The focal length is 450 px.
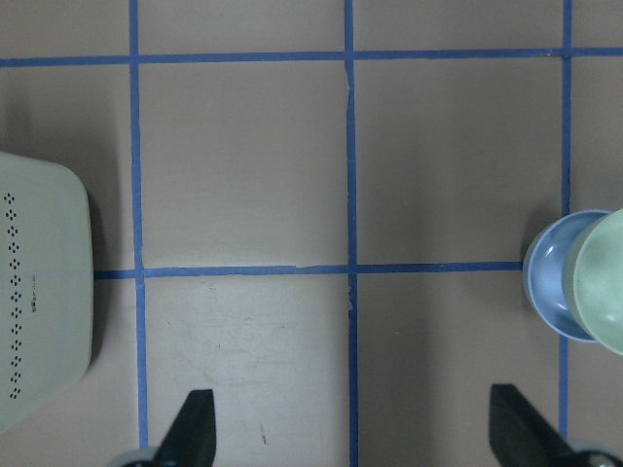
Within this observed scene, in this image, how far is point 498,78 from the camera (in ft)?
1.643

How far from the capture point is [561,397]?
1.684ft

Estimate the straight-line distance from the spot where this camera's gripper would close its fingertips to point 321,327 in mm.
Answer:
353

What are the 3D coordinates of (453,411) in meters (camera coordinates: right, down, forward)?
(0.158, 0.200, 0.513)

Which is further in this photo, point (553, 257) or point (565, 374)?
point (565, 374)

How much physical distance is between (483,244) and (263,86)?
30.3cm

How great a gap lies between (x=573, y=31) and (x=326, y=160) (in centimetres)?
30.9

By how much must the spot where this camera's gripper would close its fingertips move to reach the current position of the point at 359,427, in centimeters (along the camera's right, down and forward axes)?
(3.9, 16.2, 35.4)

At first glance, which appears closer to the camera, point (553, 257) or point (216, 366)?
point (553, 257)

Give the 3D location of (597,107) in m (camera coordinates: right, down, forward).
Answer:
(0.316, -0.143, 0.502)

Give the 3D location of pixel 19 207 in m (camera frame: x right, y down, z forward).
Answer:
(-0.247, -0.023, 0.378)

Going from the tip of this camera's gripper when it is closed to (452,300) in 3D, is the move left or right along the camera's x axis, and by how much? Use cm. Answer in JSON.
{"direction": "right", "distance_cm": 14.3}

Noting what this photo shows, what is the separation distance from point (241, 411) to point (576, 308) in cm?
36.1

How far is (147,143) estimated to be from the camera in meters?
0.502

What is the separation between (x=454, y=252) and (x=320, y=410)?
0.767ft

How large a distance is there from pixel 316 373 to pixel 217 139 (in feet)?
0.936

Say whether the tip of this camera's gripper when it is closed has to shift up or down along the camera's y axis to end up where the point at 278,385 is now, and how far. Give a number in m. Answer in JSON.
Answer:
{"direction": "down", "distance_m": 0.113}

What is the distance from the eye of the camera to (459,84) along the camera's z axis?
1.644 feet

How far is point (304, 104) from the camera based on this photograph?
19.74 inches

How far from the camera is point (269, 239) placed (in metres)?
0.506

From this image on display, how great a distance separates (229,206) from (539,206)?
0.348 metres

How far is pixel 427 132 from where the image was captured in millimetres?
503

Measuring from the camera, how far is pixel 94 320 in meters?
0.507

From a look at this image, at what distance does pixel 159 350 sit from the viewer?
50.9cm
